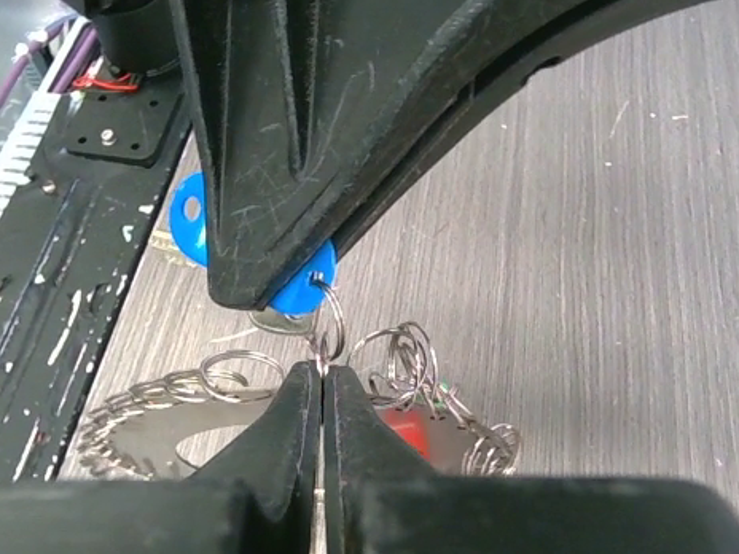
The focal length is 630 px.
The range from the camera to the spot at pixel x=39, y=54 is 0.484 m.
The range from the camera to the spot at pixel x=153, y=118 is 0.441 m.
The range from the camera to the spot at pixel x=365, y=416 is 0.107 m.
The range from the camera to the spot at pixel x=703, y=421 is 0.341 m.
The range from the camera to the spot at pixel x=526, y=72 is 0.127 m.
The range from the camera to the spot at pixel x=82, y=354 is 0.362 m.
